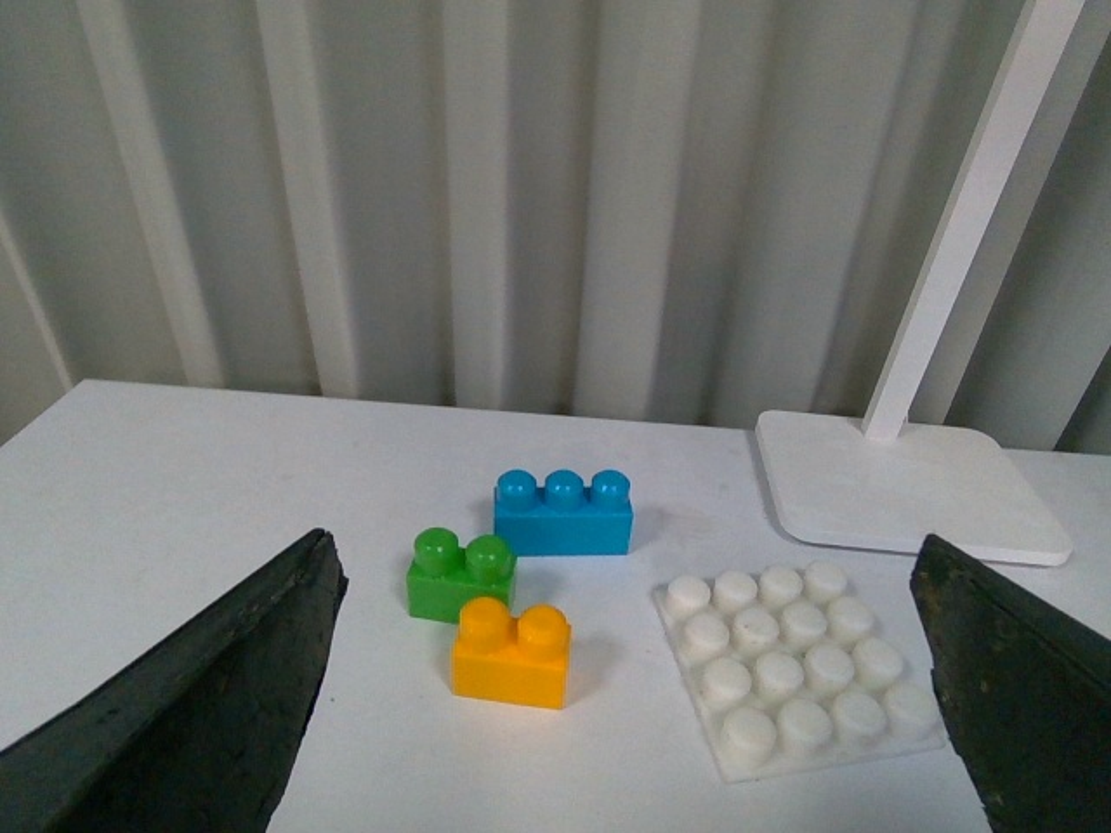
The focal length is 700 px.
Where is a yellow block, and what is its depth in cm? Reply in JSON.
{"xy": [507, 660], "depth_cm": 37.5}
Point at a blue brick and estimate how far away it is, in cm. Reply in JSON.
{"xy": [561, 516], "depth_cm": 47.5}
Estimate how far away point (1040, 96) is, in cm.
44.9
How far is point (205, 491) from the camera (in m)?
0.542
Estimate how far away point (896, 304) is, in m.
0.638
